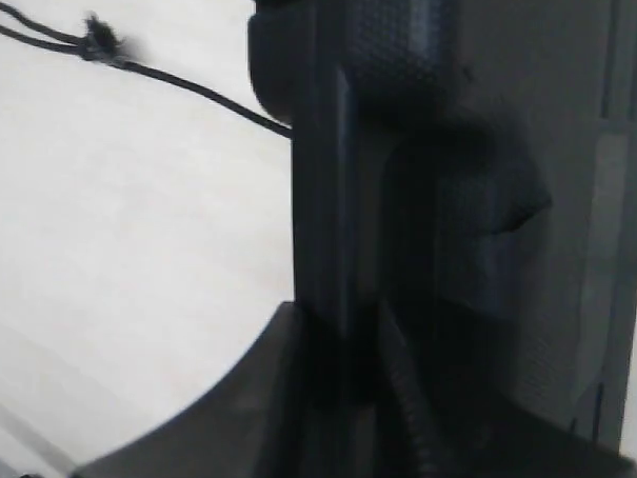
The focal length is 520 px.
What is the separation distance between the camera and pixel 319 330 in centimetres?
11.0

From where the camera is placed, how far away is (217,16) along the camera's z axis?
364mm

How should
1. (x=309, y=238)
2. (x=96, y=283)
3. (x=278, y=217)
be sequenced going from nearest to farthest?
(x=309, y=238)
(x=278, y=217)
(x=96, y=283)

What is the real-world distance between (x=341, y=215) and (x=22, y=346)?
1.479 ft

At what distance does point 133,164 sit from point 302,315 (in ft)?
1.08

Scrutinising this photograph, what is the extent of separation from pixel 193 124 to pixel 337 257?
301 millimetres

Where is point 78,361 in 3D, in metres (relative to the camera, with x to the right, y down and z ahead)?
(-0.198, 0.101, 0.437)

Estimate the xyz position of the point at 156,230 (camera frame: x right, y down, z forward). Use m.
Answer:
(-0.123, -0.007, 0.397)

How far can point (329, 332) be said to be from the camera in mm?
109

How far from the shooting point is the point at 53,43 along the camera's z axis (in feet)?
1.37

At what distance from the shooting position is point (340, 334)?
0.11 metres

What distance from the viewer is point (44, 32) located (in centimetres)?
42.1

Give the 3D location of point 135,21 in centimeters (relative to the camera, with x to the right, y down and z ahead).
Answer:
(-13.9, -16.5, 39.0)

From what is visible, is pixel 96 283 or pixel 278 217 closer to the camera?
pixel 278 217

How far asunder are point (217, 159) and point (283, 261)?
8.9cm

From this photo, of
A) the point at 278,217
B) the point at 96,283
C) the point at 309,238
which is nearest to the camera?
the point at 309,238

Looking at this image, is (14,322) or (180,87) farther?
(14,322)

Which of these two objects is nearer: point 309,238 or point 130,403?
point 309,238

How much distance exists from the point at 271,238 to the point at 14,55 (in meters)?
0.28

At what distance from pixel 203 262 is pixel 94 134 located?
141 millimetres

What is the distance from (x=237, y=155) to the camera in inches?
14.41

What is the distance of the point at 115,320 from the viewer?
418mm

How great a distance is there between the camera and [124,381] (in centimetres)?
41.9
